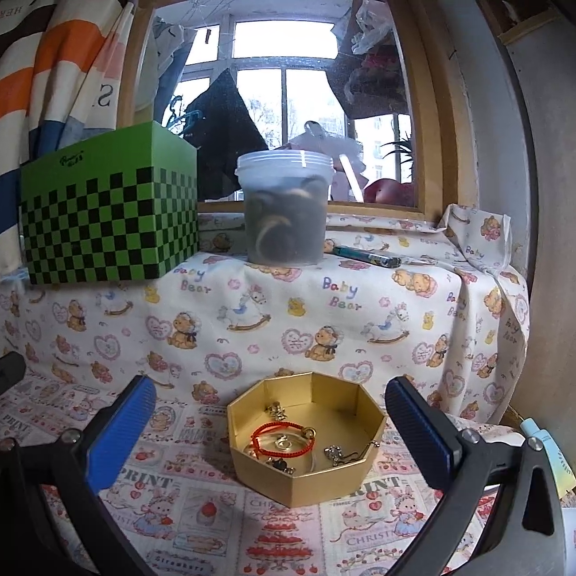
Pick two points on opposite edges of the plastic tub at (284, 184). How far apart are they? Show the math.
Physical span ≈ 7.6 cm
Edge pixels: (244, 207), (326, 209)
Span in pixels = √((326 - 244)² + (209 - 207)²) = 82 px
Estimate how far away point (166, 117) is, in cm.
66.5
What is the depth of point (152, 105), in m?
0.51
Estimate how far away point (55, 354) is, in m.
0.26
